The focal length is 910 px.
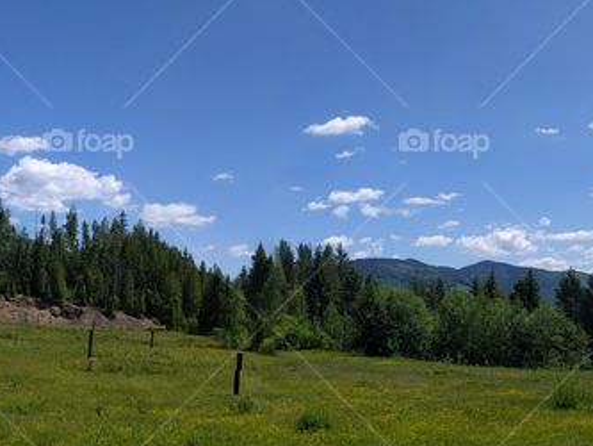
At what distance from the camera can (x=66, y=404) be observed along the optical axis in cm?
4488

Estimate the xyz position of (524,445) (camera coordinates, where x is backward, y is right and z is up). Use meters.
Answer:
(-29.12, 7.46, -7.26)

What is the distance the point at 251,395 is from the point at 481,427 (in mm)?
18262

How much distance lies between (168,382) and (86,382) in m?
5.33

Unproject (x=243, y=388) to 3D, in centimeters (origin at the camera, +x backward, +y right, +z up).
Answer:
(-5590, -310, -997)

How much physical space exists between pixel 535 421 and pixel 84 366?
44.3 metres

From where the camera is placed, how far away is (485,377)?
72.7 metres

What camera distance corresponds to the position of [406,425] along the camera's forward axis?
35.7 metres

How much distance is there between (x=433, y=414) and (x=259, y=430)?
8.54 m

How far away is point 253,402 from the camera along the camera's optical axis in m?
43.1

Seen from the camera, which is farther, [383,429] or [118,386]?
[118,386]

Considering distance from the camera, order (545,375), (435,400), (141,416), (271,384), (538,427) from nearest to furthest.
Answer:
(538,427)
(141,416)
(435,400)
(271,384)
(545,375)

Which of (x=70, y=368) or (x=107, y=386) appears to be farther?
(x=70, y=368)

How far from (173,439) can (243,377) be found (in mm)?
33136

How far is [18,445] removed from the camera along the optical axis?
31299mm

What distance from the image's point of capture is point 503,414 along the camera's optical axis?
37656mm

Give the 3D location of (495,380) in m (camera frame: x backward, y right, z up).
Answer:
(-65.67, 14.66, -11.58)

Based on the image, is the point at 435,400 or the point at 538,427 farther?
the point at 435,400

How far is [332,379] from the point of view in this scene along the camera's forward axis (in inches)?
2681

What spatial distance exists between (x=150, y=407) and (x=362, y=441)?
1532 cm

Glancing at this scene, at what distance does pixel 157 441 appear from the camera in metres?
32.1

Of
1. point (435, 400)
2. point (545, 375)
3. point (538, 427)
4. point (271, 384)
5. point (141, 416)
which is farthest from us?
point (545, 375)

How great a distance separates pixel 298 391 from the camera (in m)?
55.1
